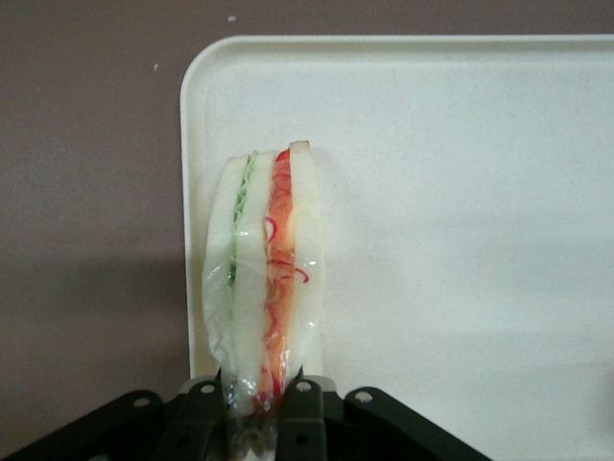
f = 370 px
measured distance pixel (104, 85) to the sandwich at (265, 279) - 16.5 centimetres
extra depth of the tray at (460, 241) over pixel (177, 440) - 13.2 centimetres
